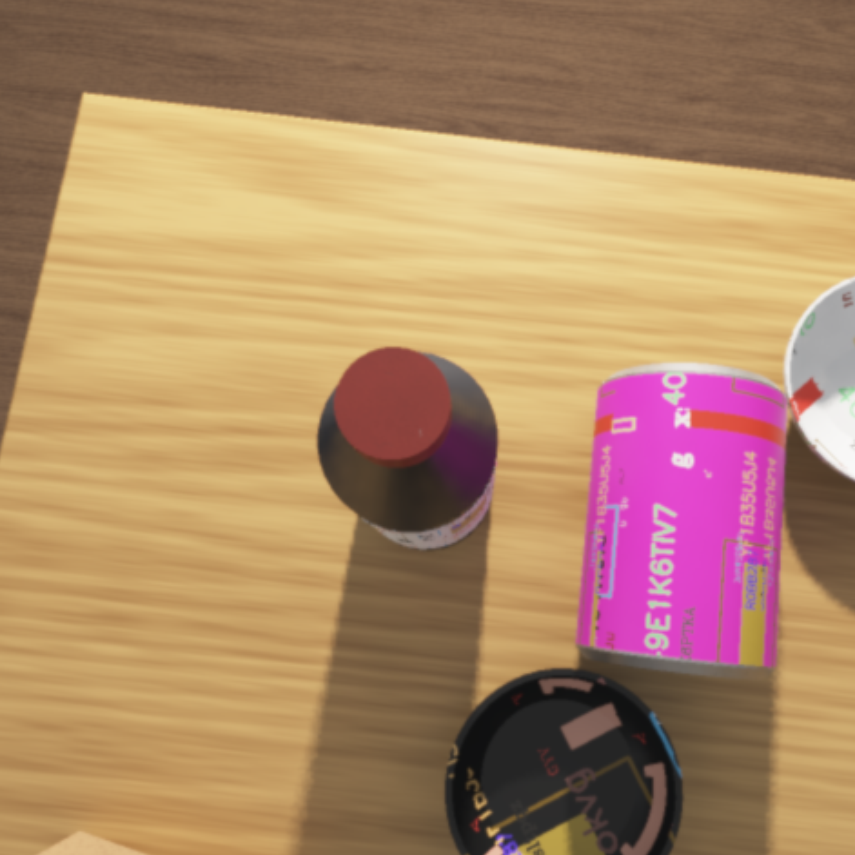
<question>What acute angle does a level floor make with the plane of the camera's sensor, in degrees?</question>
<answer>12 degrees</answer>
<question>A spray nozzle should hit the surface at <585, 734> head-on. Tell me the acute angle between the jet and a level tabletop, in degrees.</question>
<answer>90 degrees</answer>
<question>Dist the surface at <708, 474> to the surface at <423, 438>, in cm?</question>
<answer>12.5cm</answer>
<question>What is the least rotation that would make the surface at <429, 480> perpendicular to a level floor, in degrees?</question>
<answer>26 degrees</answer>
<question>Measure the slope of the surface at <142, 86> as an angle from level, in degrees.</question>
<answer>0 degrees</answer>
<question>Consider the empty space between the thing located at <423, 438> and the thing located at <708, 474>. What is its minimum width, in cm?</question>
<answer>3.7cm</answer>
